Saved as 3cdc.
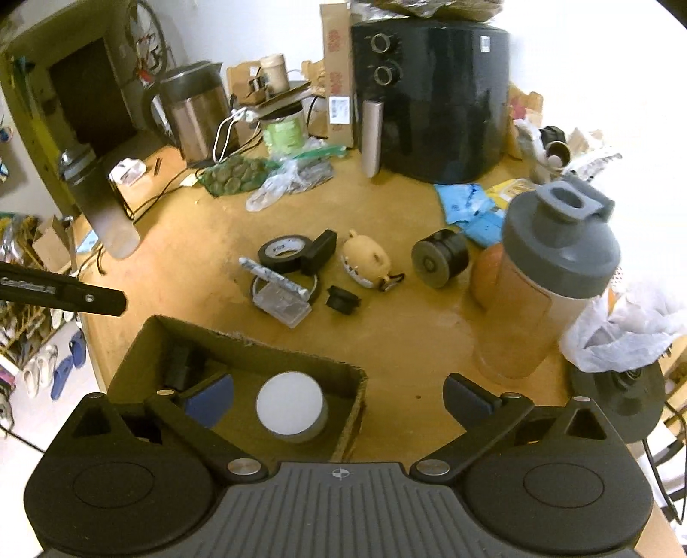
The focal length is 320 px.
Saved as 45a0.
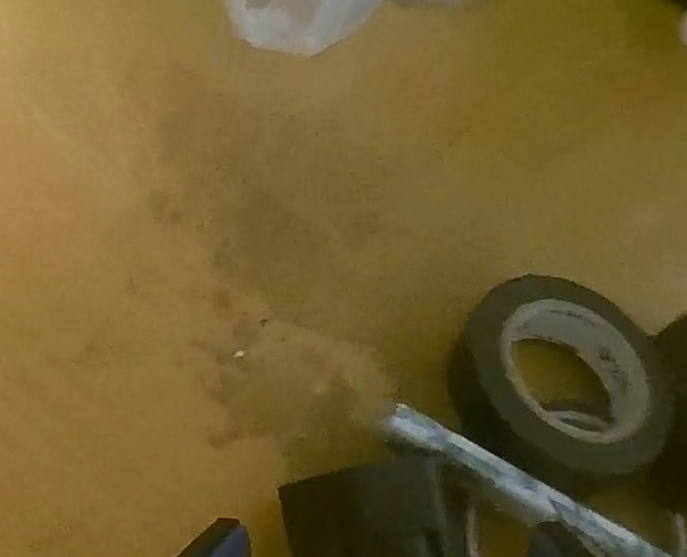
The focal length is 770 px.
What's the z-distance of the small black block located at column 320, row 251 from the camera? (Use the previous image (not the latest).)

Close to 38.7 cm.

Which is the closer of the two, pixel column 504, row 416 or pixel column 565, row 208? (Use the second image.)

Pixel column 504, row 416 is nearer.

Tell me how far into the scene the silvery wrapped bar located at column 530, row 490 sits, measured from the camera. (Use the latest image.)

Around 20.0 cm.

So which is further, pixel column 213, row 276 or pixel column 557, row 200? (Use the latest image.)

That's pixel column 557, row 200.

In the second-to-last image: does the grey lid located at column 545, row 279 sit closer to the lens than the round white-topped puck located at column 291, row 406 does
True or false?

True.

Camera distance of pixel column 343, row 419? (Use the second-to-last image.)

28.1 cm.

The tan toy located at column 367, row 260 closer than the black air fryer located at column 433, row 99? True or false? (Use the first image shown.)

True.

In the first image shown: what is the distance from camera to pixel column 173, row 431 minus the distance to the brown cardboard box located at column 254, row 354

Roughly -21.7 cm.

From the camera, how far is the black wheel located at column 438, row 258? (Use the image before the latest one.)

The black wheel located at column 438, row 258 sits about 33.9 cm away.

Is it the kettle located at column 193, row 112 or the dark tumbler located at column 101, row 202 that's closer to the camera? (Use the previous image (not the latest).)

The dark tumbler is closer to the camera.

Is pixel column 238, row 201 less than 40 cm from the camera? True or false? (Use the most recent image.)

True.

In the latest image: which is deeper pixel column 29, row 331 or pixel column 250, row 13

Pixel column 250, row 13 sits farther back.

